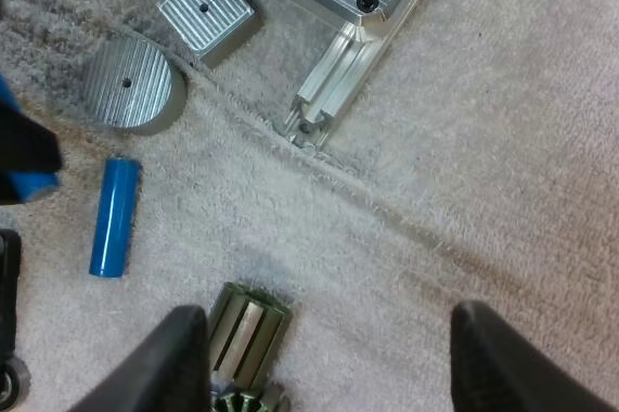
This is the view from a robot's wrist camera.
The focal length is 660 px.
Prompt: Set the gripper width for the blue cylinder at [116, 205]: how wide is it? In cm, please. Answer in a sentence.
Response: The true width of the blue cylinder at [116, 205] is 1.7 centimeters.

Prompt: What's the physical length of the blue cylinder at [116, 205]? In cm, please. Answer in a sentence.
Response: The maximum extent of the blue cylinder at [116, 205] is roughly 6.3 centimeters.

